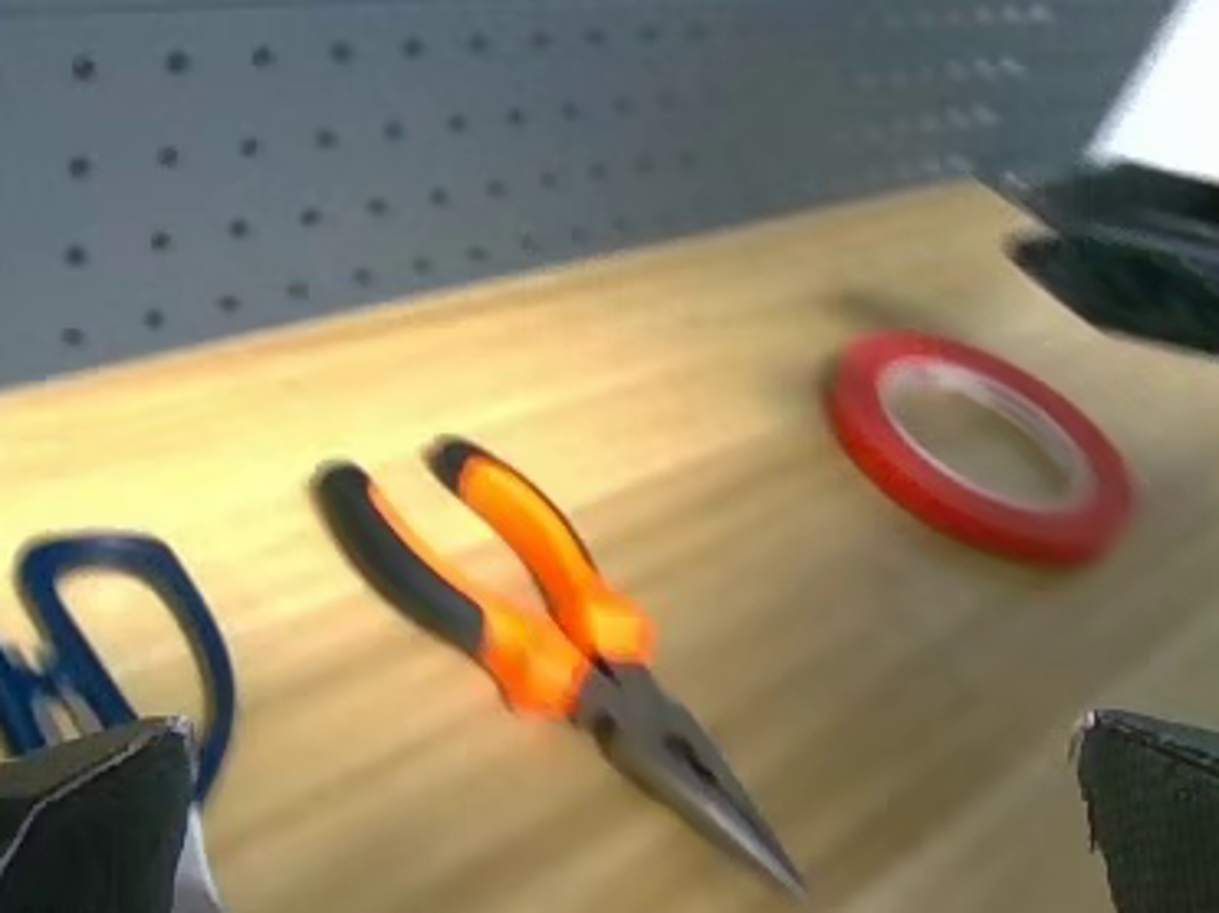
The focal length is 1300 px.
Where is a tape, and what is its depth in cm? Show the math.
Location: (1069, 527)
Opposite edges: (835, 377), (1126, 522)
Size in pixels = sqrt((1126 - 835)^2 + (522 - 377)^2) = 325 px
Real size: about 11.2 cm
Depth = focal length * real size / size in pixels = 1300 * 11.2 / 325 = 44.8 cm
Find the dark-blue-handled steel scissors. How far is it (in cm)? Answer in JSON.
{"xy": [18, 684], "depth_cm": 27.8}
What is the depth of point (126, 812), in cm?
9.2
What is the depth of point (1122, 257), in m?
0.337
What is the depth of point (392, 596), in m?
0.335
